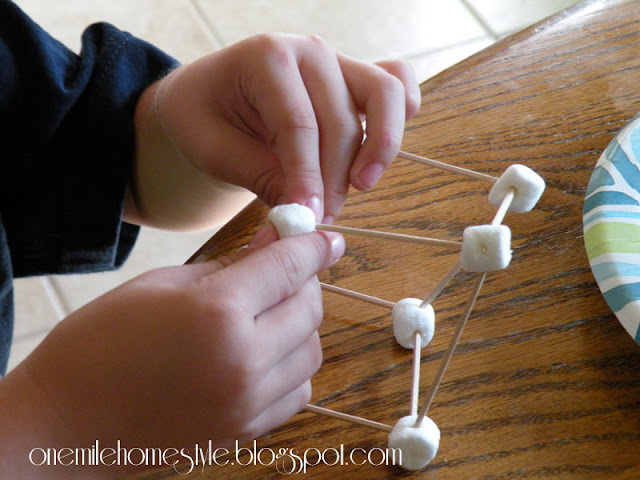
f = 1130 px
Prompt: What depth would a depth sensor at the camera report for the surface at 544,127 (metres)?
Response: Roughly 0.39 m.

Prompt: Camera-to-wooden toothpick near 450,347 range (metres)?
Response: Roughly 0.31 m.

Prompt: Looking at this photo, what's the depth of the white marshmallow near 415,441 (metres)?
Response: Roughly 0.30 m.

